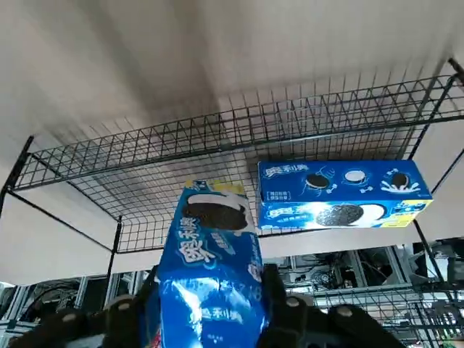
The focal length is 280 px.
Q: For a straight-on approach to the glossy blue cookie box at pixel (x=345, y=192), what lateral and vertical repositioning does the gripper need first, in millimetres? Reply in plain English.
A: The move is 122 millimeters right and 22 millimeters up.
Q: After a 76 millimeters push forward along its pointing axis, is the end effector still shy of the glossy blue cookie box at pixel (x=345, y=192)?
A: Yes.
